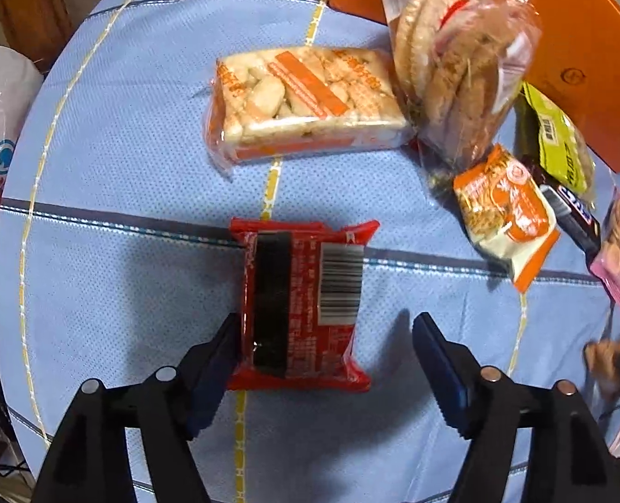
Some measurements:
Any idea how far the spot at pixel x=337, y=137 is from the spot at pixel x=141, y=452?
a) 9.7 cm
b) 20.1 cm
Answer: b) 20.1 cm
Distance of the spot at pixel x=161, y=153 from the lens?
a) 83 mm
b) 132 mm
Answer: b) 132 mm
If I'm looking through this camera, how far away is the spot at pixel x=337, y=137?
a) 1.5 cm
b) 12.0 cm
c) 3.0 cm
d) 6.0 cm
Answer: b) 12.0 cm
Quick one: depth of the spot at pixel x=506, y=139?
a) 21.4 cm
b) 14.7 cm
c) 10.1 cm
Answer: b) 14.7 cm
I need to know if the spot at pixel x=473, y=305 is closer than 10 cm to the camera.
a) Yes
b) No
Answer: b) No
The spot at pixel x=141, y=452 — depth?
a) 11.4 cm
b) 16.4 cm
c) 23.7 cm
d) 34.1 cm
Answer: a) 11.4 cm
